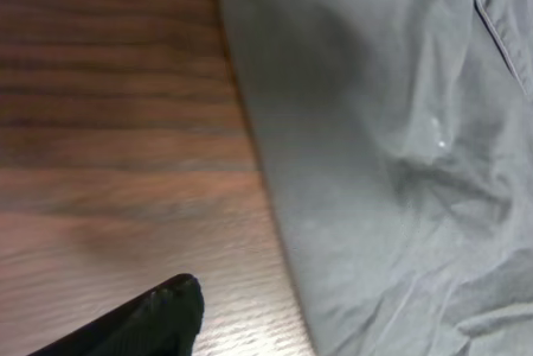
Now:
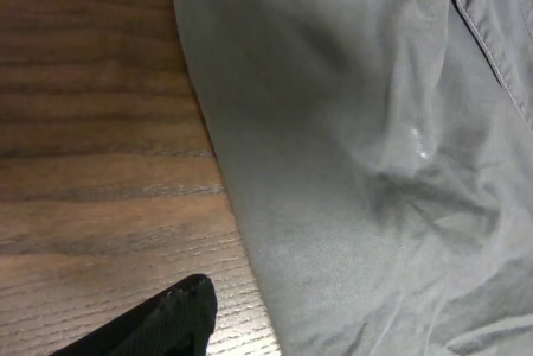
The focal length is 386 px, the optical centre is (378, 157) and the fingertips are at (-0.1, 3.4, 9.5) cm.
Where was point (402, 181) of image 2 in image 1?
[421, 167]
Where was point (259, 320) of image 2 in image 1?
[285, 291]
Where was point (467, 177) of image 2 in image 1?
[481, 167]
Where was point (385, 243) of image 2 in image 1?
[404, 223]
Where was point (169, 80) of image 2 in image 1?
[213, 63]
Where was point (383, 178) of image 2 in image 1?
[403, 164]
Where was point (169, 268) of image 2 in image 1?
[206, 238]
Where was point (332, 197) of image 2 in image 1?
[356, 178]
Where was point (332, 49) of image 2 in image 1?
[362, 41]
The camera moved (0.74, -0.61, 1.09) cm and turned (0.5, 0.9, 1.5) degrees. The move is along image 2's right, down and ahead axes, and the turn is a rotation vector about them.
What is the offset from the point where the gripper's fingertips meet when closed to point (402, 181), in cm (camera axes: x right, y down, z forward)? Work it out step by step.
In image 1: (421, 167)
Lens distortion: small
Without the rotation = (421, 167) rotated by (-0.5, -0.9, -1.5) degrees = (415, 169)
Parallax in x = 415 − 402 = 13 px
Pixels from centre = 415 − 378 = 37 px
Depth = (focal length × move right − pixels from centre × move ahead) / parallax = (386 × 0.74 − 37 × 1.09) / 13 = (285.64 − 40.33) / 13 = 245.31 / 13 = 18.9 cm
Right of the camera = (x − centre x) × depth / focal length = (402 − 378) × 18.9 / 386 = 1.2 cm
Down from the camera = (y − centre y) × depth / focal length = (181 − 157) × 18.9 / 386 = 1.2 cm
From the fingertips = (right, down, depth) − fingertips = (1.2, 1.2, 18.9) − (-0.1, 3.4, 9.5) = (1.3, -2.2, 9.4) cm
Between the fingers? no
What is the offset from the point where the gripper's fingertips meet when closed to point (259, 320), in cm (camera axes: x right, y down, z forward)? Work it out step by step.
In image 1: (285, 291)
Lens distortion: small
Without the rotation = (285, 291) rotated by (-0.5, -0.9, -1.5) degrees = (282, 298)
Parallax in x = 282 − 259 = 23 px
Pixels from centre = 282 − 378 = -96 px
Depth = (focal length × move right − pixels from centre × move ahead) / parallax = (386 × 0.74 − (-96) × 1.09) / 23 = (285.64 − (-104.64)) / 23 = 390.28 / 23 = 17.0 cm
Right of the camera = (x − centre x) × depth / focal length = (259 − 378) × 17.0 / 386 = -5.2 cm
Down from the camera = (y − centre y) × depth / focal length = (320 − 157) × 17.0 / 386 = 7.2 cm
From the fingertips = (right, down, depth) − fingertips = (-5.2, 7.2, 17.0) − (-0.1, 3.4, 9.5) = (-5.1, 3.8, 7.5) cm
Between the fingers? no
